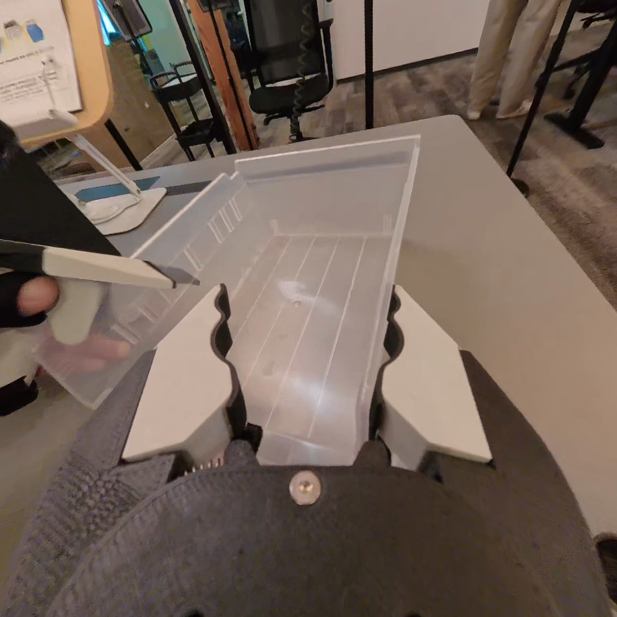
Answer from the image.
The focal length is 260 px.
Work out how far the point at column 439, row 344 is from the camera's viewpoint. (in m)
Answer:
Around 0.090 m.
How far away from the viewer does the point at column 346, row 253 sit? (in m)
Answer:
That's 0.317 m.
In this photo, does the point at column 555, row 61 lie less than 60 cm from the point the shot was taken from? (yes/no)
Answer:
No.
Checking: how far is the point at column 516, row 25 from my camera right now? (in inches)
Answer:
69.4 in from the camera.
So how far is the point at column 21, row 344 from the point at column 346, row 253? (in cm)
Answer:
~28.8 cm
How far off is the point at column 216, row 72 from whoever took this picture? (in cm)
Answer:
Close to 219.0 cm.
